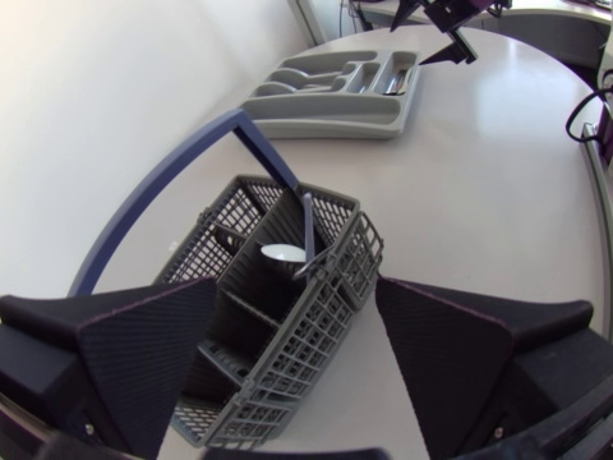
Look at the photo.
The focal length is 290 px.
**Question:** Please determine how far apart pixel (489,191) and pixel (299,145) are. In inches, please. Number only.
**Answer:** 12.7

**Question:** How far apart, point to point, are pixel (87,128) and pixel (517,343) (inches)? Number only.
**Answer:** 29.6

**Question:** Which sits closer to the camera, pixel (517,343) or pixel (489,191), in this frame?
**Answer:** pixel (517,343)

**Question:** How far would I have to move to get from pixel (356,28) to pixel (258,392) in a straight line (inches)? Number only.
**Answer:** 62.3

